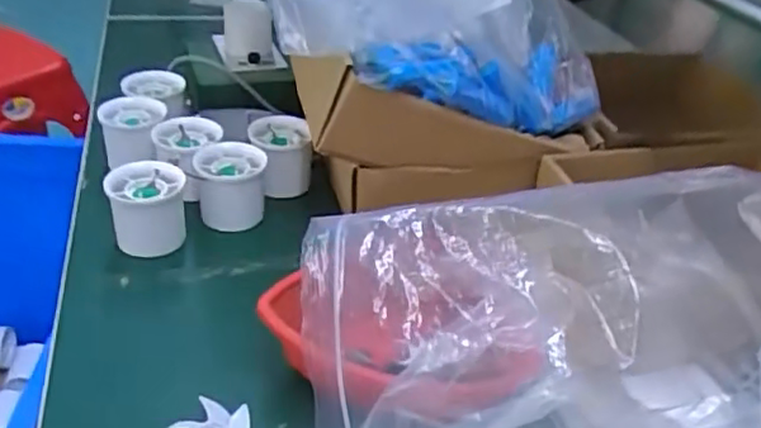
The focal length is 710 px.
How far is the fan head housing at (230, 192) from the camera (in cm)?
57.6
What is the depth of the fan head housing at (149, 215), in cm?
54.4
